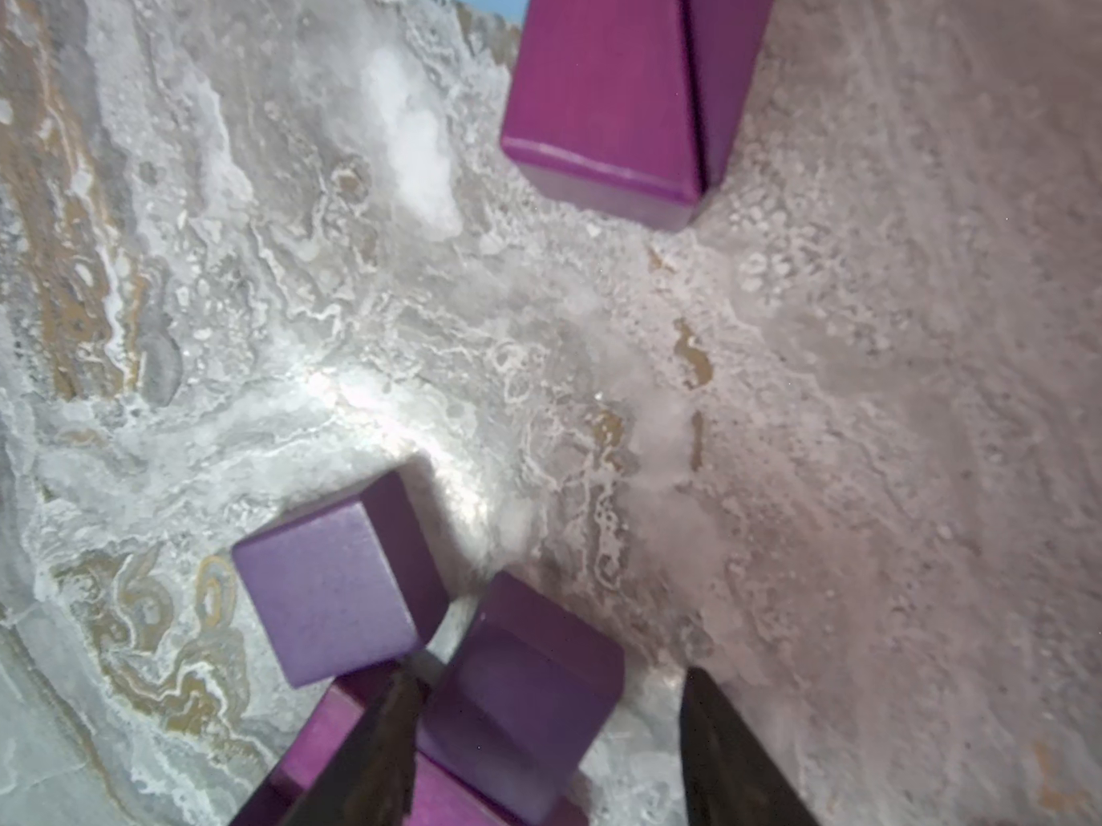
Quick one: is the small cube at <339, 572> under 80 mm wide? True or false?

True.

